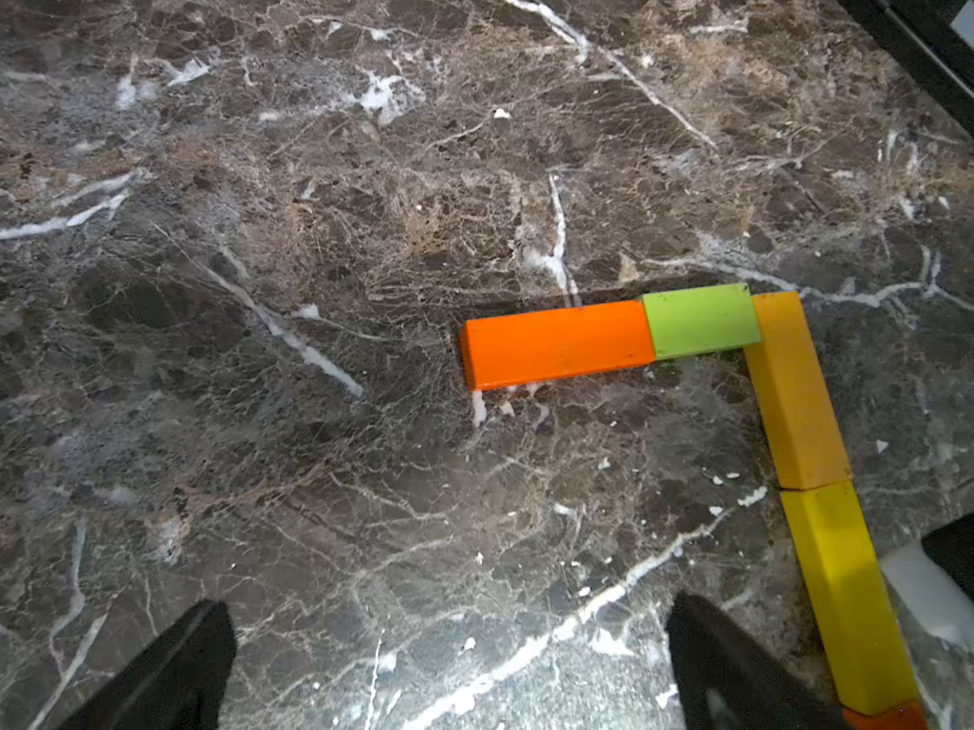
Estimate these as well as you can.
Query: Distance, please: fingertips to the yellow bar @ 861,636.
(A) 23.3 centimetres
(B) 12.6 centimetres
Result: (A)
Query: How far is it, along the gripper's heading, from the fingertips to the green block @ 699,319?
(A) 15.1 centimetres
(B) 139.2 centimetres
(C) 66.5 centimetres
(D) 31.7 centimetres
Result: (A)
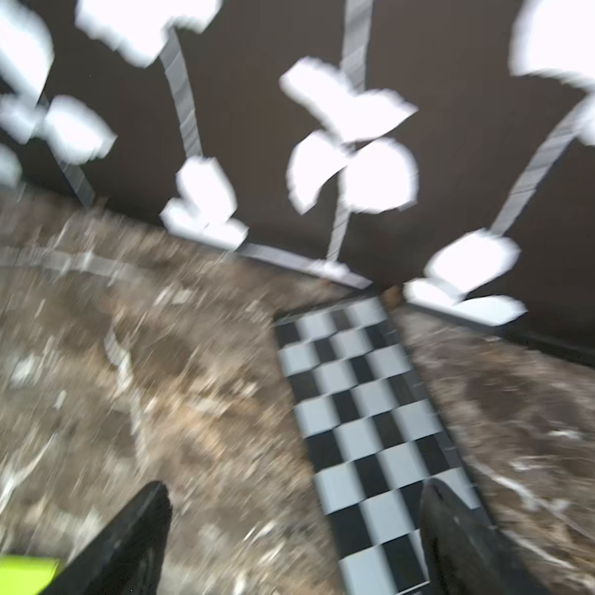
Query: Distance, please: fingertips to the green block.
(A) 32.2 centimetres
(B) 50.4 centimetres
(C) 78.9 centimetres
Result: (A)
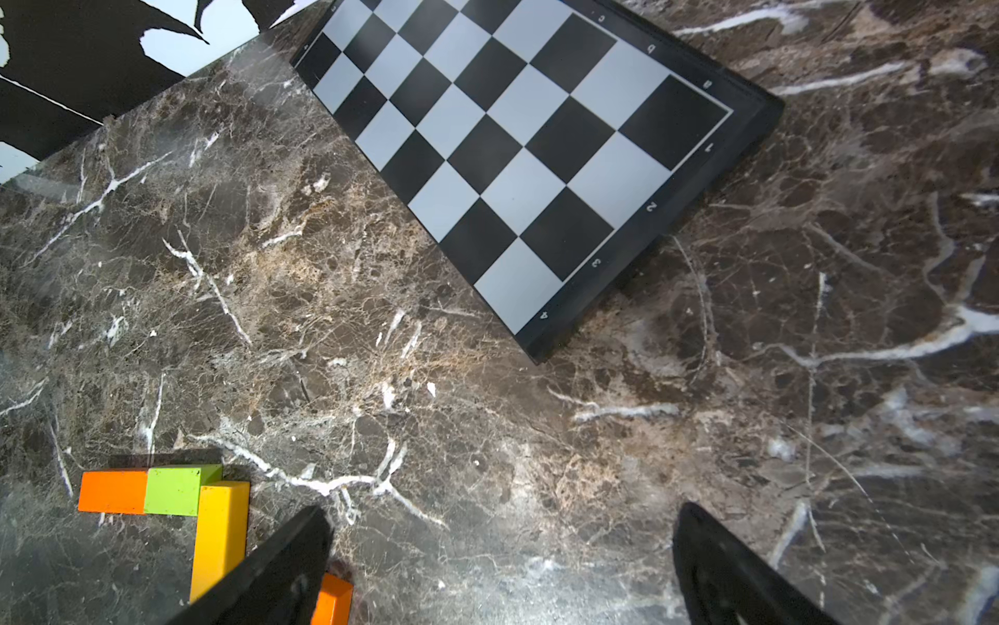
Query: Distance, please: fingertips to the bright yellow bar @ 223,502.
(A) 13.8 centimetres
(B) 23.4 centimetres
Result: (B)
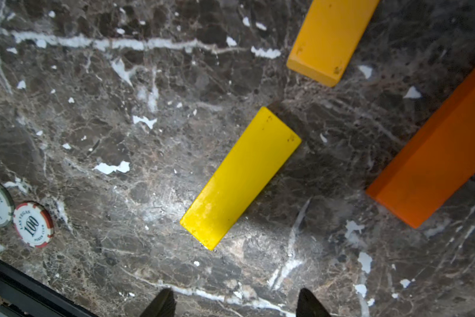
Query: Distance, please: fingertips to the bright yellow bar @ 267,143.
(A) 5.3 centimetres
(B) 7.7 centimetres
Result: (B)
